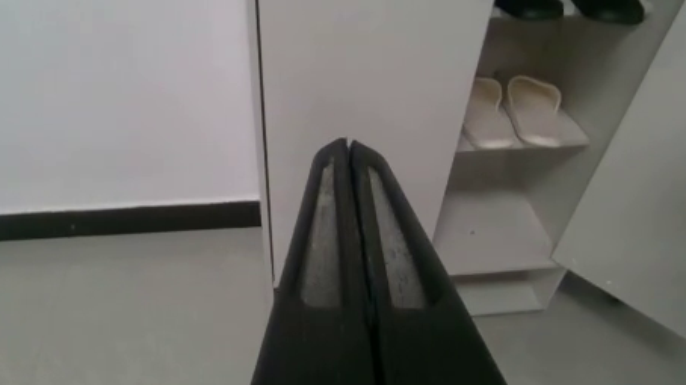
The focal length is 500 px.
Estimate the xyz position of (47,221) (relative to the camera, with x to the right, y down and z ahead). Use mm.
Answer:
(-600, 58, 967)

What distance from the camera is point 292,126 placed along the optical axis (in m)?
0.574

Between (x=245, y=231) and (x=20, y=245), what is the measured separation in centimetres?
46.6

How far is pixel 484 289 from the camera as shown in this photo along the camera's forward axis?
0.974 metres

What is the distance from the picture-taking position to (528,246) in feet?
2.968

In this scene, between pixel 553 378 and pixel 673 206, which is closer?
pixel 673 206

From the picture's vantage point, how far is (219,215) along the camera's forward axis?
1.027 metres

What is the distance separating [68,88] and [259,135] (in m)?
0.445

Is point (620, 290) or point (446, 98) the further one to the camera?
point (620, 290)

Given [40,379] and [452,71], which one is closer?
[452,71]

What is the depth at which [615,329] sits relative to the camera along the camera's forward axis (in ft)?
3.201

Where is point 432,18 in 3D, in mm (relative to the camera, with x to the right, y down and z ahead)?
(93, -182, 520)

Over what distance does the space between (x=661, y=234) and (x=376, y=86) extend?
1.543 feet

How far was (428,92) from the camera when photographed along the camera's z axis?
0.584 metres

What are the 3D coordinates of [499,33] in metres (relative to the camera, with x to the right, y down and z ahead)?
(0.262, -0.268, 0.849)

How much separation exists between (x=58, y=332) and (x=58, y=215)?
0.236m

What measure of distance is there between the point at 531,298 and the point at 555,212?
7.60 inches

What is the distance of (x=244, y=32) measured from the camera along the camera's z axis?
770mm

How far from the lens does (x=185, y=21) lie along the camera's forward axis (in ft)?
2.479

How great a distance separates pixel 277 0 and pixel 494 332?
731mm

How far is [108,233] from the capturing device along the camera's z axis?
39.71 inches
